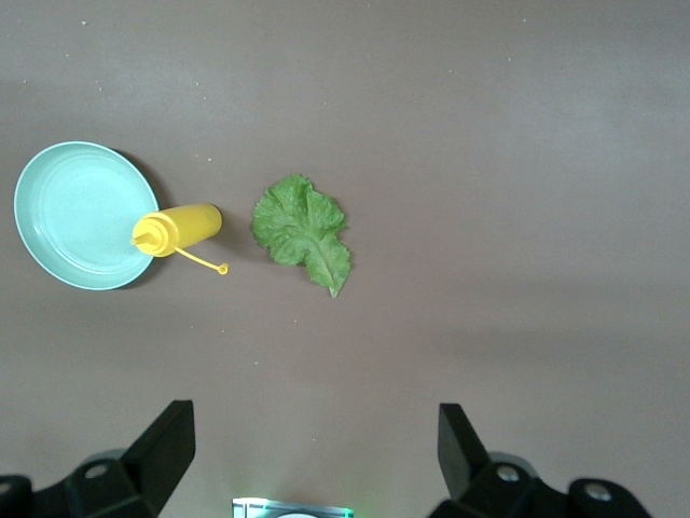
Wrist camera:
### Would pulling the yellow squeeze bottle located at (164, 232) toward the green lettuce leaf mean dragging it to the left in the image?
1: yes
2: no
2

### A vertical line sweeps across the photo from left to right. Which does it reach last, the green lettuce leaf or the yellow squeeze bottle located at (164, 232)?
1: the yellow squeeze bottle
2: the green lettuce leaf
2

